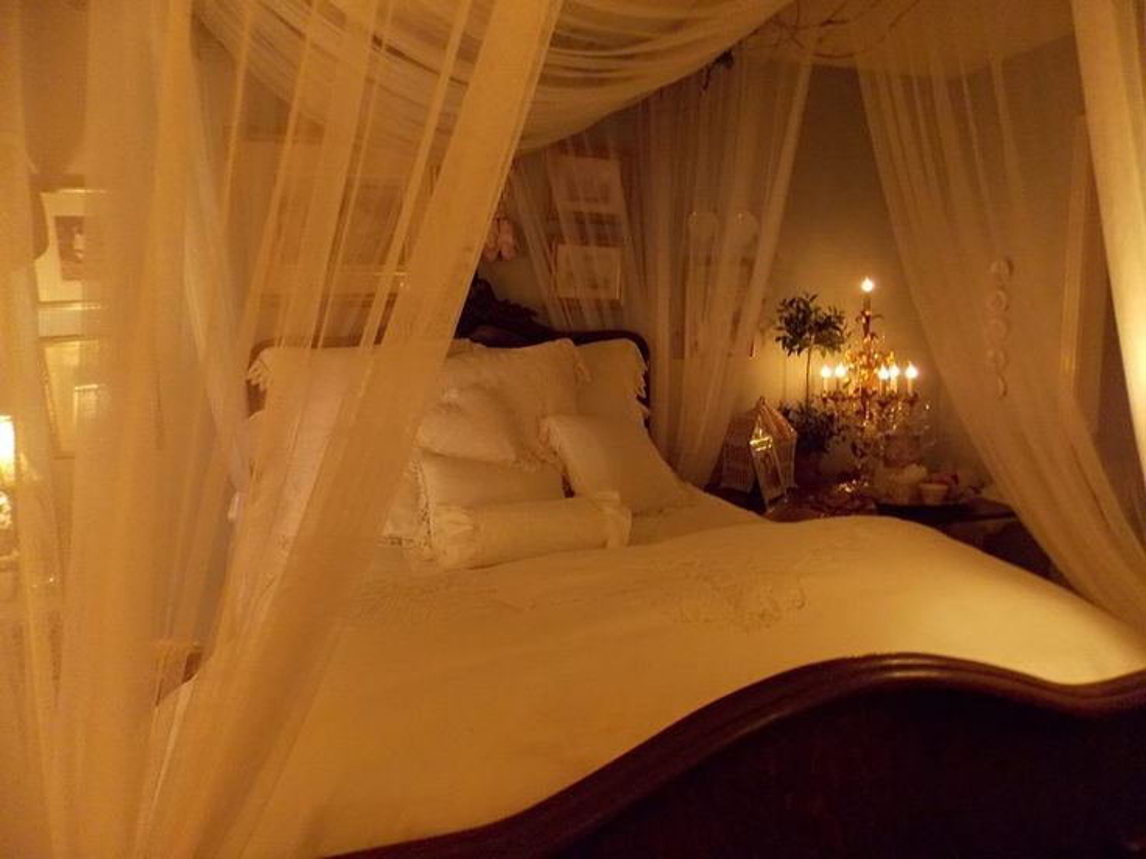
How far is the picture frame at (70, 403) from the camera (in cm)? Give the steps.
Endpoints: (61, 339), (73, 454)
Physical size ≈ 13.2 cm
Size in pixels = √((73 - 61)² + (454 - 339)²) = 116 px
Focal length ≈ 800 px
Distance from the camera = focal length × physical size / size in pixels = 800 × 13.2 / 116 = 91.0 cm
